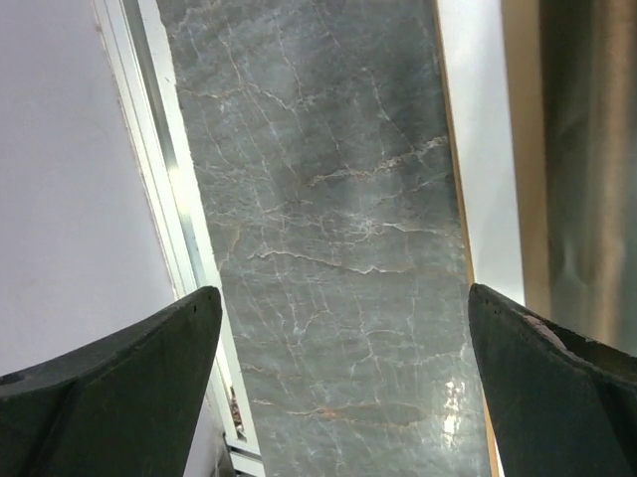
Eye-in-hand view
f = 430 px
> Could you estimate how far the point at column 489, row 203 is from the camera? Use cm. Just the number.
14.4
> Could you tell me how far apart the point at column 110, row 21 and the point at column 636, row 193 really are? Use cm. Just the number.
24.5
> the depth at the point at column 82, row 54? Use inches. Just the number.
9.2
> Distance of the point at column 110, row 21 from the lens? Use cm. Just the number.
22.4
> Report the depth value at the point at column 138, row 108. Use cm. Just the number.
24.4
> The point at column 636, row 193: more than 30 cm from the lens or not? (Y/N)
N
